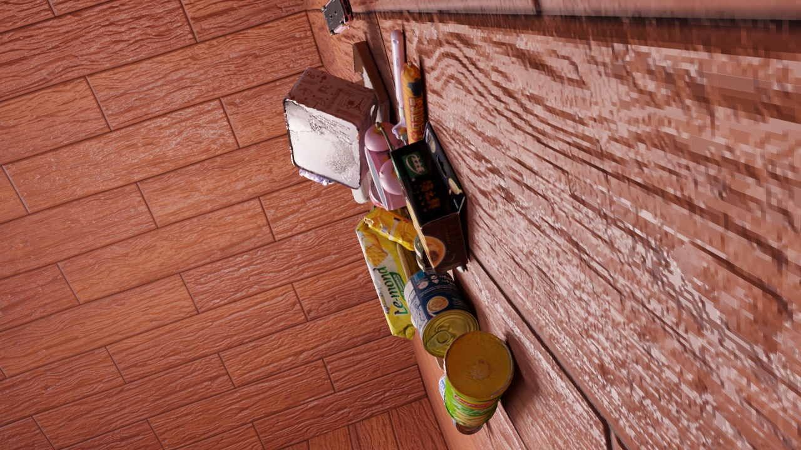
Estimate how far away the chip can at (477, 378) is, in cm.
67.4
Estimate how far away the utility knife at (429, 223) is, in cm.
72.8
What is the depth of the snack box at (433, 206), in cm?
63.2
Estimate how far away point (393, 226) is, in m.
0.918
